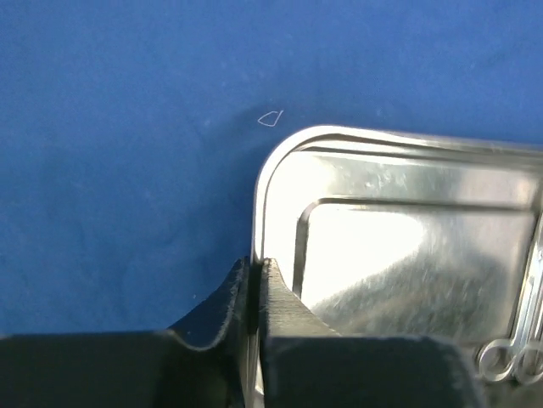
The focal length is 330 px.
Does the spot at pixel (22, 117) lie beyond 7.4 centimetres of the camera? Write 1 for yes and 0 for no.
1
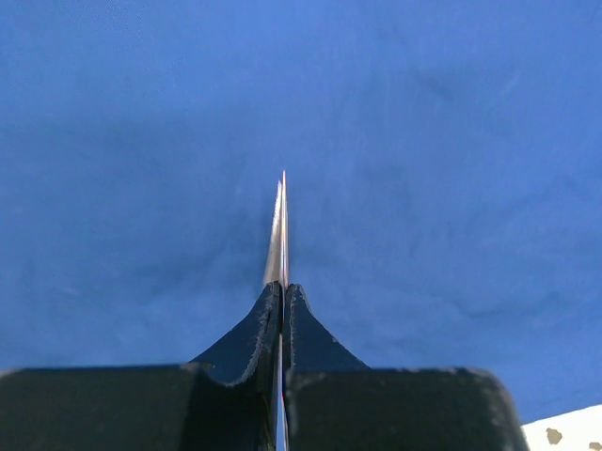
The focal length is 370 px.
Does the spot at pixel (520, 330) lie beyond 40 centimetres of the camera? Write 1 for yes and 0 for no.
0
